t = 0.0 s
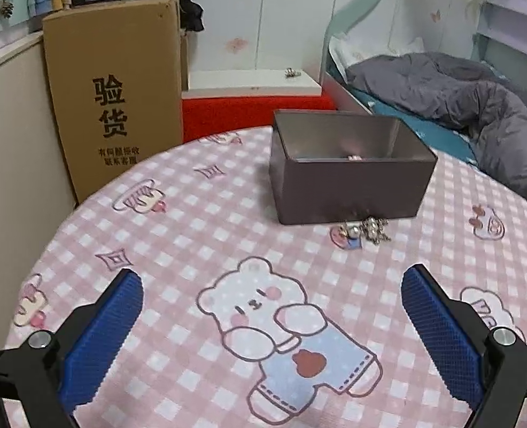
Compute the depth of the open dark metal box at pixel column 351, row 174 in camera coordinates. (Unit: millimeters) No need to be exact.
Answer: Around 262 millimeters.
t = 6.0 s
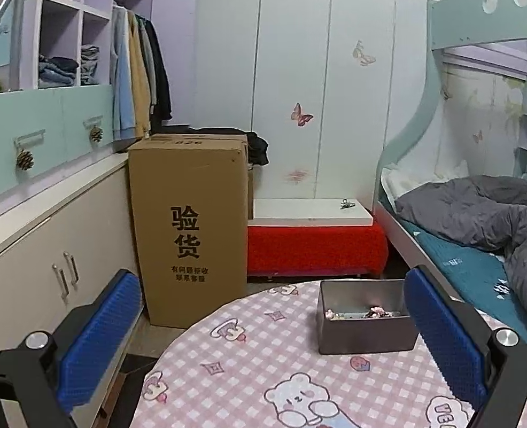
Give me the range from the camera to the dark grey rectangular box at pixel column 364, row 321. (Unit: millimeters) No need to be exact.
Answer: The dark grey rectangular box at pixel column 364, row 321 sits about 399 millimeters away.
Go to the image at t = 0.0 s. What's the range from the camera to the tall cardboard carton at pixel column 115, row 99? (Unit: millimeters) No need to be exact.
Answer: Close to 951 millimeters.
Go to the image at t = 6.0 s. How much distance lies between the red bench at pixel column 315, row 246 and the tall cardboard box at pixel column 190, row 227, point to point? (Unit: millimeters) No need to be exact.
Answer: It's about 704 millimeters.
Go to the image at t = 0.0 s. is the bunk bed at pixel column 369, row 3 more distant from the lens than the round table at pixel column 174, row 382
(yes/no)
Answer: yes
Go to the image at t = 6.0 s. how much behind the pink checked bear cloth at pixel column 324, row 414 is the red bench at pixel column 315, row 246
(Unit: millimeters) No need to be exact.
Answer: Something like 1347 millimeters.
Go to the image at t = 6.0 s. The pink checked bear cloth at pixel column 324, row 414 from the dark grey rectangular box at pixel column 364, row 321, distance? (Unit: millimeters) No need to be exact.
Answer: Estimated: 133 millimeters.
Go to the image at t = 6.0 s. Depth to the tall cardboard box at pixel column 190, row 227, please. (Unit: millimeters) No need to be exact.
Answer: Roughly 1249 millimeters from the viewpoint.
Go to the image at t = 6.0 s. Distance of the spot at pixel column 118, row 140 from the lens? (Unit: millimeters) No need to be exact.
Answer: The camera is 1278 millimeters from the spot at pixel column 118, row 140.
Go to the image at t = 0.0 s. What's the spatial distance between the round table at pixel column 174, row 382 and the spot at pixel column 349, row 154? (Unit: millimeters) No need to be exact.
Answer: Approximately 291 millimeters.
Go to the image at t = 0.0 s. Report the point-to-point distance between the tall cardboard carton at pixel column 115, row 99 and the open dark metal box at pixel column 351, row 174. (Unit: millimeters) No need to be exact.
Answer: Estimated: 944 millimeters.
